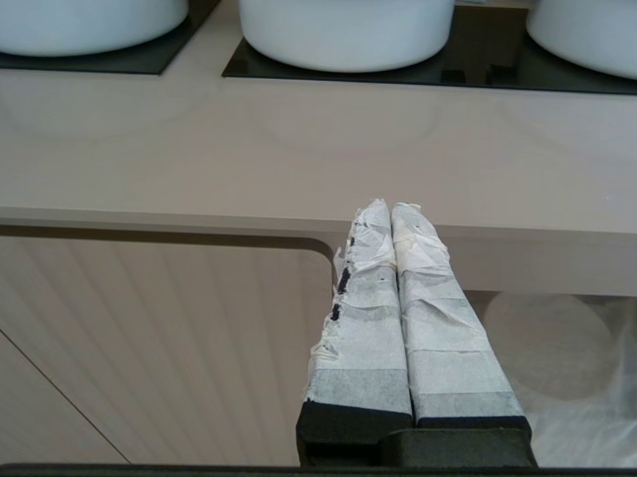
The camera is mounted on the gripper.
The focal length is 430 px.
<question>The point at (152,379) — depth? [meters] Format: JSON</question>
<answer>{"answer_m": 0.583}</answer>
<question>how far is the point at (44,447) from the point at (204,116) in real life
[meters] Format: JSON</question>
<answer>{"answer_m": 0.676}</answer>
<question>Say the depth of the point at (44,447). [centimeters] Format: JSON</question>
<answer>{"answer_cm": 79.0}</answer>
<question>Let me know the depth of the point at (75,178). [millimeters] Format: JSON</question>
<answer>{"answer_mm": 433}</answer>
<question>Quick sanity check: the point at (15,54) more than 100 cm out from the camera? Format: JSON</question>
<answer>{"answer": false}</answer>
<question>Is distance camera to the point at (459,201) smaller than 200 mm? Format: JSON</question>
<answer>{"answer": false}</answer>
